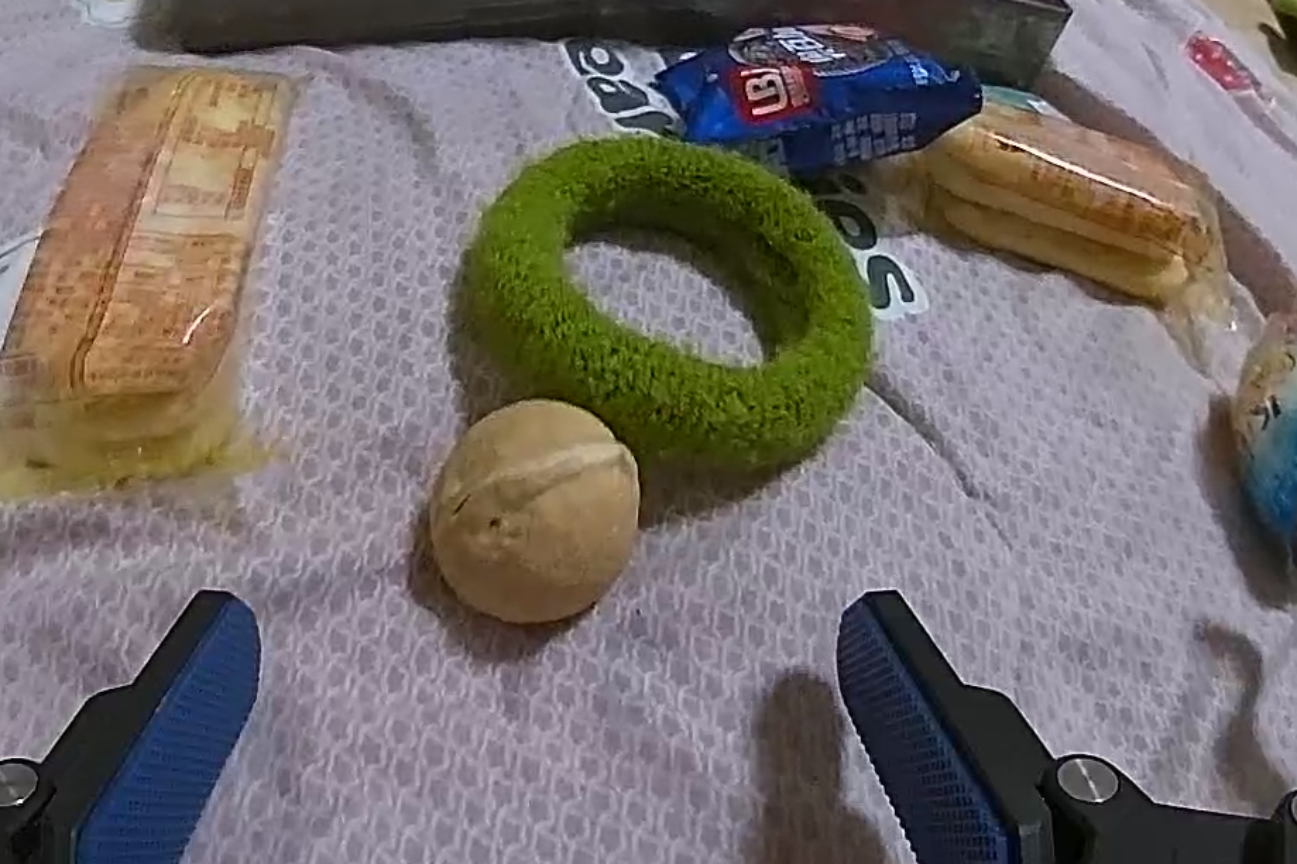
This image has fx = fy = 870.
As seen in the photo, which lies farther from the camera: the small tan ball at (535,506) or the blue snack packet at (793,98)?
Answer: The blue snack packet
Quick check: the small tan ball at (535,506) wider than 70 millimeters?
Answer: No
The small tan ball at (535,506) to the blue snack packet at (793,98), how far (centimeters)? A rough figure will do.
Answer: Around 12 centimeters
